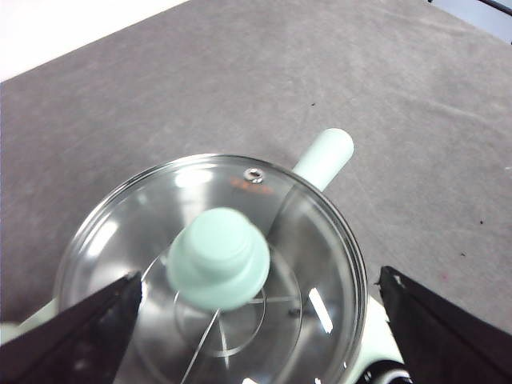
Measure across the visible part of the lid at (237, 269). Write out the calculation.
Actual size ≈ 15.9 cm
Edge pixels: (61, 268), (363, 270)
Apparent size = √((363 − 61)² + (270 − 268)²) = 302 px
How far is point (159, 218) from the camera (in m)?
0.217
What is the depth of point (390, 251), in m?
0.375
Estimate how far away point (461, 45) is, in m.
0.595
